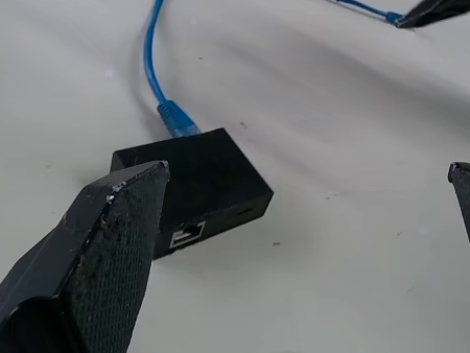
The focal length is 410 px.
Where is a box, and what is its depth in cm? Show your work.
Location: (201, 187)
Edges: (174, 137), (214, 235)
Size in pixels = sqrt((214 - 174)^2 + (235 - 137)^2) = 106 px
Real size ≈ 4.5 cm
Distance = focal length * real size / size in pixels = 410 * 4.5 / 106 = 17.4 cm
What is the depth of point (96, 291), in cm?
6.4
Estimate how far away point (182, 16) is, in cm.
28.0
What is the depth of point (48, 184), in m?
0.15
